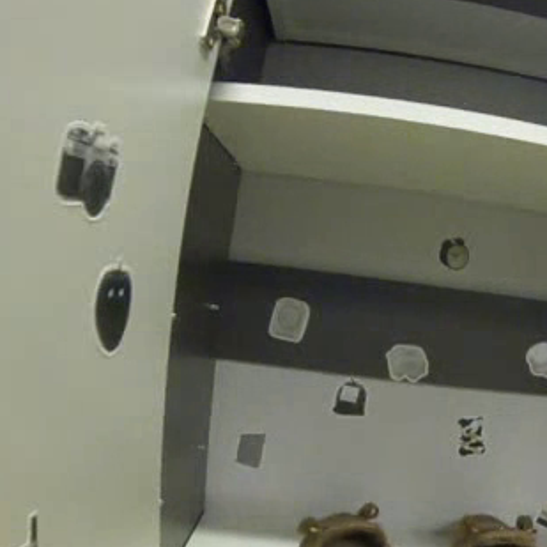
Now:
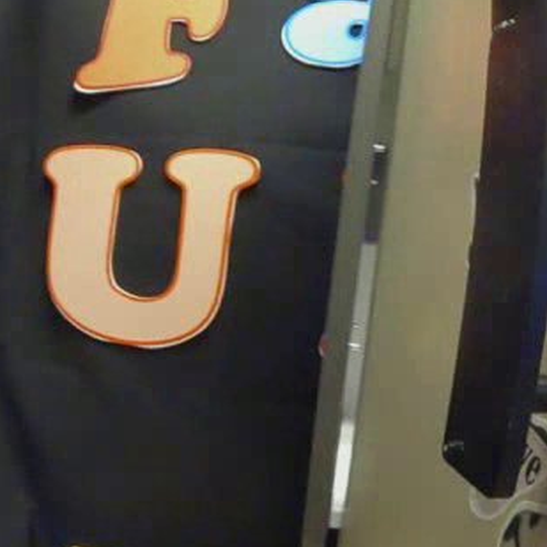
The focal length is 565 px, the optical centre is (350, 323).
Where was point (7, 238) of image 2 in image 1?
out of view
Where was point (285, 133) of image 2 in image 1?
hidden
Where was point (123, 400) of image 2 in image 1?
hidden
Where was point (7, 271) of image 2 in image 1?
out of view
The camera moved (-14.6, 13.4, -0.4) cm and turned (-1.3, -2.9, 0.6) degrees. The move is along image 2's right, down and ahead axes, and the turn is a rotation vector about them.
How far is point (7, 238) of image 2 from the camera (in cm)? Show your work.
In image 1: out of view, so can't triangulate
Estimated depth ≈ 75.0 cm
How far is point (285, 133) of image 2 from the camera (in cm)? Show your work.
In image 1: hidden, so can't triangulate
Estimated depth ≈ 74.0 cm
